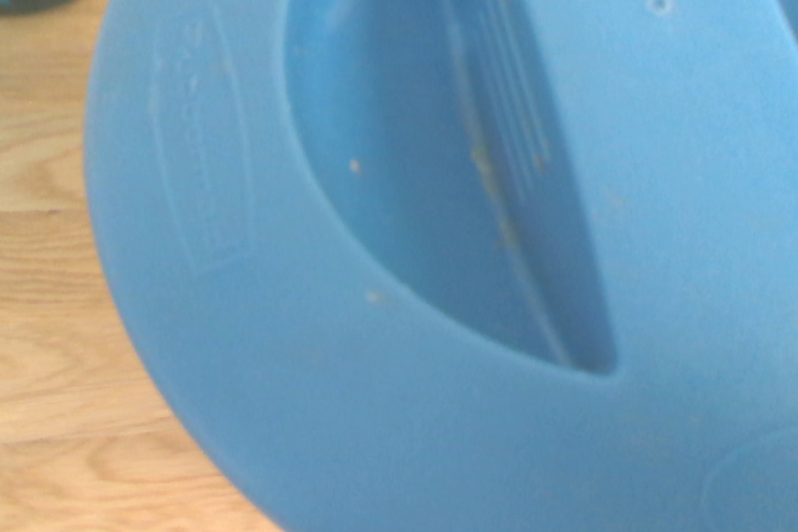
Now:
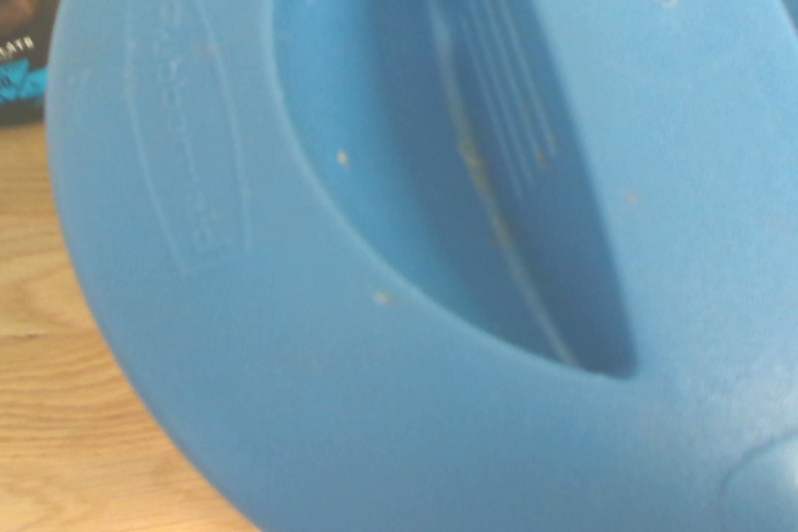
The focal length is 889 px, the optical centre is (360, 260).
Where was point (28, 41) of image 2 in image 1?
out of view
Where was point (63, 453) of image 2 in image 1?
[85, 312]
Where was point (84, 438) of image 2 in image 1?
[103, 300]
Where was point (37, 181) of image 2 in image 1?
[53, 69]
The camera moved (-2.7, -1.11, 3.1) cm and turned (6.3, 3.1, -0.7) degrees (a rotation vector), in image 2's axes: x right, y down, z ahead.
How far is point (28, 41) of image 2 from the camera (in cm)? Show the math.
In image 1: out of view, so can't triangulate
Depth: about 38.1 cm
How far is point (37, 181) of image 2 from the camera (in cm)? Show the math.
In image 1: (53, 69)
Lens distortion: small
With the camera's turn undone = (53, 69) rotated by (-6.3, -3.1, 0.7) degrees = (6, 163)
Disparity in x = 6 - 37 = -31 px
Pixels from centre = 6 - 360 = -354 px
Depth = (focal length * move right - pixels from centre * move ahead) / disparity = (889 * (-2.7) - (-354) * 3.1) / (-31) = (-2400.3 - (-1097.4)) / (-31) = -1302.9 / (-31) = 42.0 cm
